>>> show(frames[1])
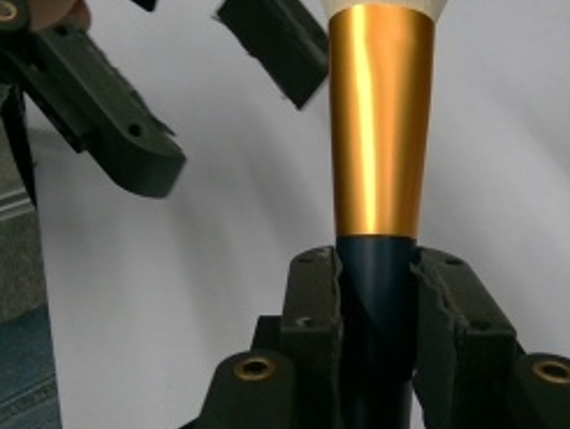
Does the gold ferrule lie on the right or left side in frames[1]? right
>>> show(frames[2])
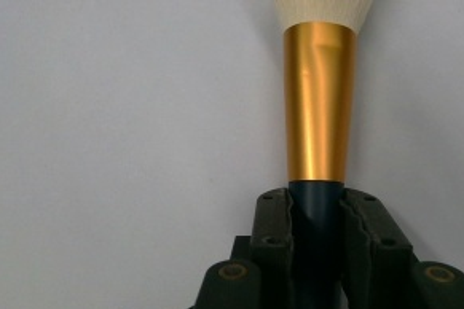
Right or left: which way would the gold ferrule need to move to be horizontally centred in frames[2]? left
